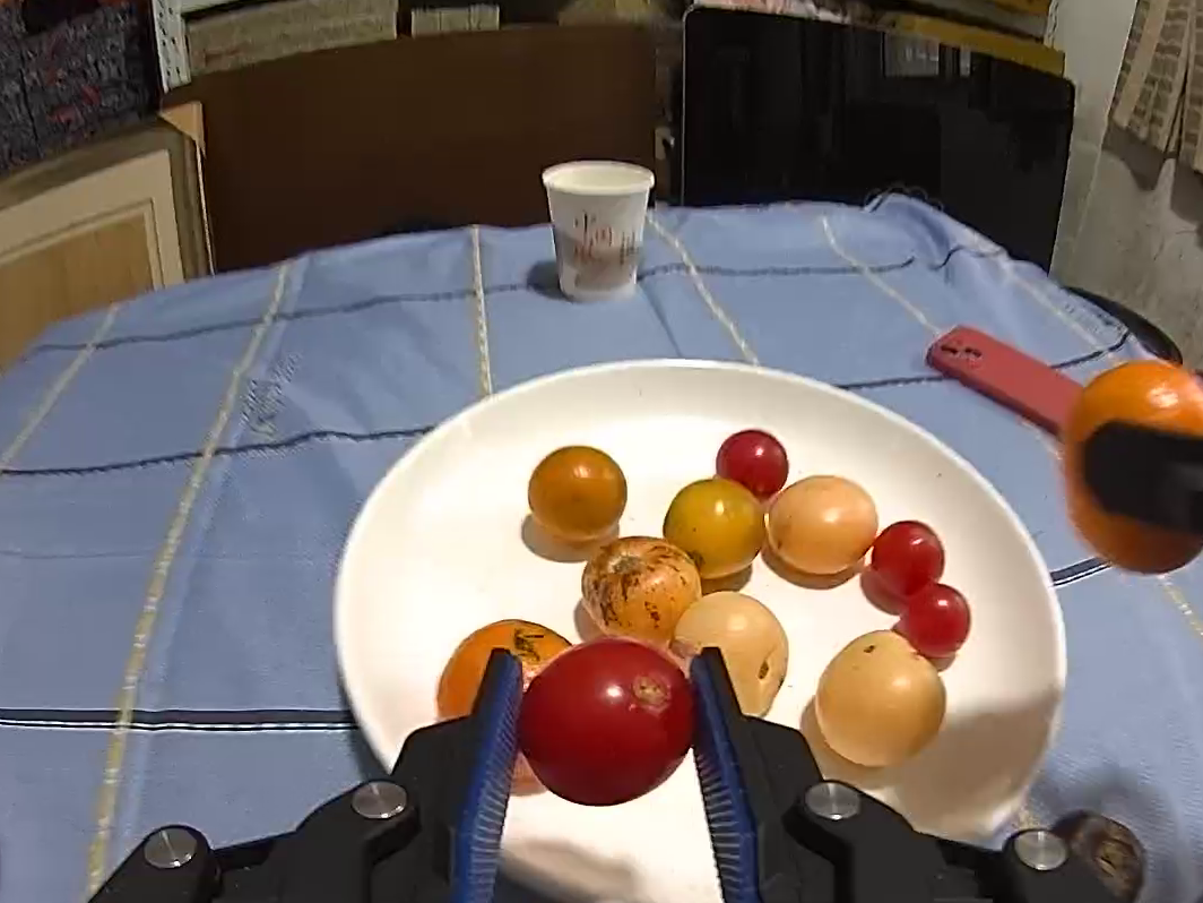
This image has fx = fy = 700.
i wonder if the paper cup seen at column 599, row 230 is wider than 3.5 cm
1. Yes
2. No
1

Let's figure out how wide the red tomato seen at column 608, row 719 is.
1. 3.0 cm
2. 1.5 cm
1

How do the white plate seen at column 433, row 524 and the paper cup seen at column 599, row 230 compare, which is closer to the camera?
1. the paper cup
2. the white plate
2

